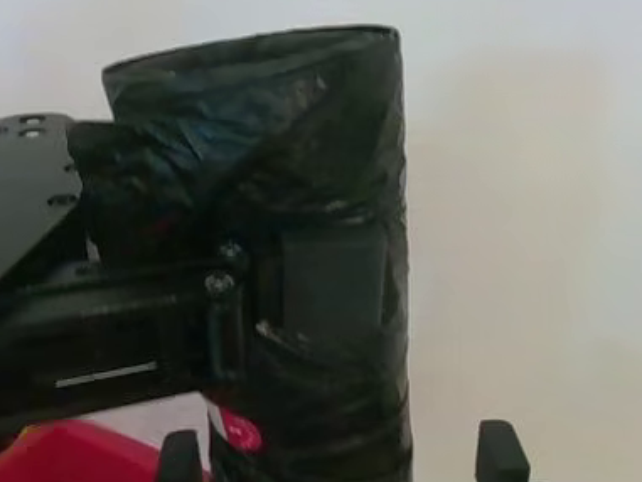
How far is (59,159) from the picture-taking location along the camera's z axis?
0.13 metres

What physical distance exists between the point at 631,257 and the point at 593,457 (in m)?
0.09

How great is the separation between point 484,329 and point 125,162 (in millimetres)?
210

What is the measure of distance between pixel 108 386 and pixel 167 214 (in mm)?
29

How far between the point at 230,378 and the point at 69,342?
1.00 inches

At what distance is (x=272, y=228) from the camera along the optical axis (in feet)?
0.36

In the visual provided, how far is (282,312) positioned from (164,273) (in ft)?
0.08

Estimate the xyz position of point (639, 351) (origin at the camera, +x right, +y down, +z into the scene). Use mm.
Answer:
(126, 44, 260)

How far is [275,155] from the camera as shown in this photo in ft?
0.34

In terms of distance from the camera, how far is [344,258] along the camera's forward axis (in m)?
0.11

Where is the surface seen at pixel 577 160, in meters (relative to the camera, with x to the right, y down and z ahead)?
(0.094, -0.029, 0.248)

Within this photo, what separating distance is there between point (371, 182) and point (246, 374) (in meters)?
0.04

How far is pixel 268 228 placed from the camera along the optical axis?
11.0 cm

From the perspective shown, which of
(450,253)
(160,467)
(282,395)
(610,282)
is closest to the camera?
(282,395)

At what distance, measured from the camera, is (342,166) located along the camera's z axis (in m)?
0.11

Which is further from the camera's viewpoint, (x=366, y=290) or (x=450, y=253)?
(x=450, y=253)

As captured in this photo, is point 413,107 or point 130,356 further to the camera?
point 413,107

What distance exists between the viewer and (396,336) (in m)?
0.13

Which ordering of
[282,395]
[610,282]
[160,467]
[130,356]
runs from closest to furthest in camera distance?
[130,356]
[282,395]
[160,467]
[610,282]

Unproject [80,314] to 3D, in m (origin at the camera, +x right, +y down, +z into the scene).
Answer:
(-0.034, 0.010, 0.092)

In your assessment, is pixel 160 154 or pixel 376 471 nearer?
pixel 160 154

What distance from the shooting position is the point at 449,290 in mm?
285

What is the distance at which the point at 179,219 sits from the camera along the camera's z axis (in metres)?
0.11
